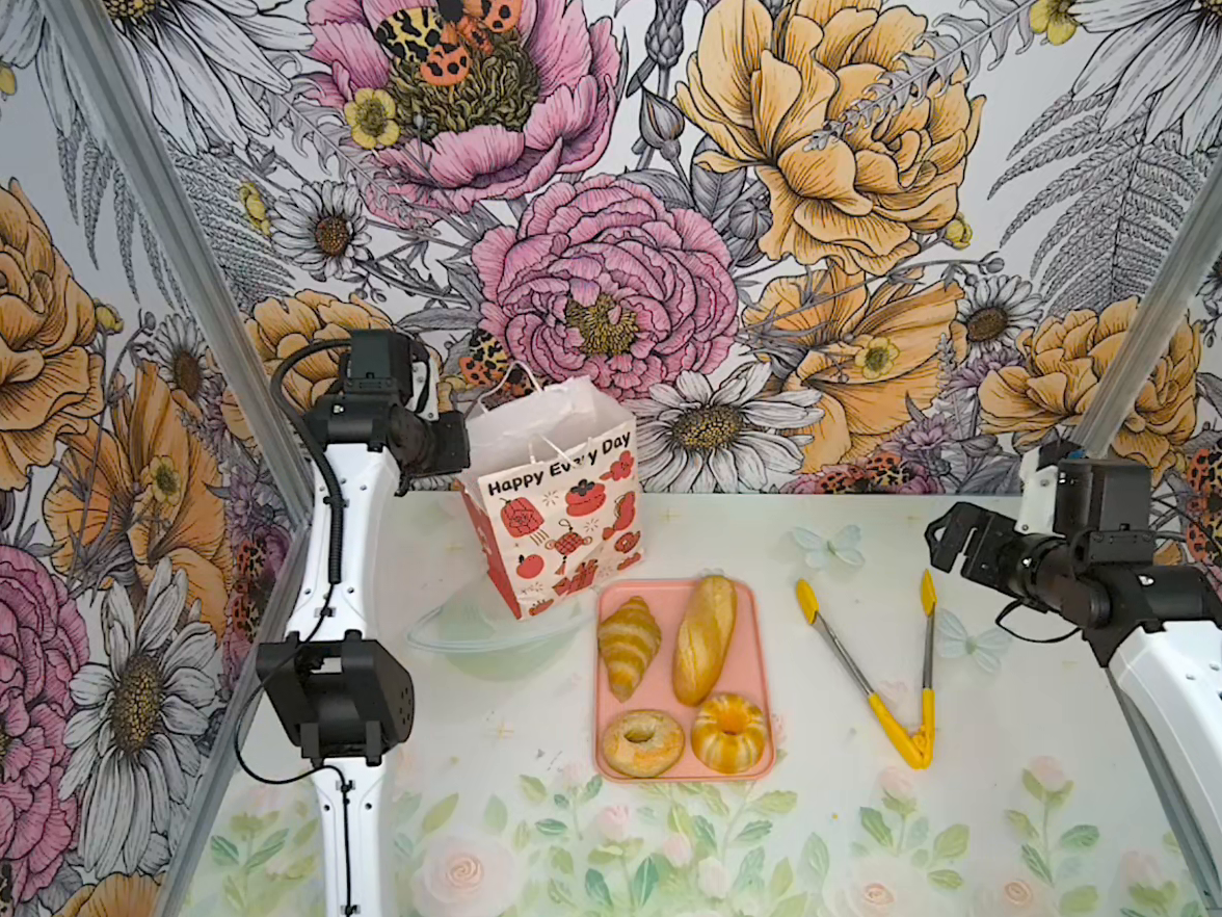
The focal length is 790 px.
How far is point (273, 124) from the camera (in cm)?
85.2
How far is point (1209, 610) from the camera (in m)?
0.534
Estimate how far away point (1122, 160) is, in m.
0.892
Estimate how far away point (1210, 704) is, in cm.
48.7
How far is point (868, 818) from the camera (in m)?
0.916
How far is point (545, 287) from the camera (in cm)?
99.8
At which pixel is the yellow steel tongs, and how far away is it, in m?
(920, 747), 0.945 m
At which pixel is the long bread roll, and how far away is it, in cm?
(709, 617), 104.3 cm
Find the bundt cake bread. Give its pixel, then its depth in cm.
(729, 732), 94.4 cm
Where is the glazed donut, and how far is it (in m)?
(636, 743), 0.933 m
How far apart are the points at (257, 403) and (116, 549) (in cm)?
34.1
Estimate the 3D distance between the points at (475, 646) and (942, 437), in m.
0.755
